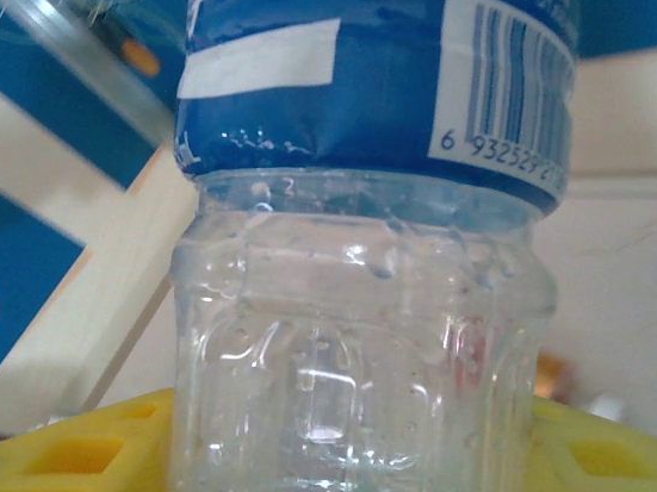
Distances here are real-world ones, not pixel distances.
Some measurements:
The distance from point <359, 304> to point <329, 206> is 0.016 meters.
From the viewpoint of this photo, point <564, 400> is 0.347 meters away.
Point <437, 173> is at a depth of 0.069 meters.
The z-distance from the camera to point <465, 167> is 0.069 meters.
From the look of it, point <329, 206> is 0.072 meters from the camera.
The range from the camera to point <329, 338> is 0.070 meters.
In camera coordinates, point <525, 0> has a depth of 0.070 meters.
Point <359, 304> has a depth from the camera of 0.069 meters.
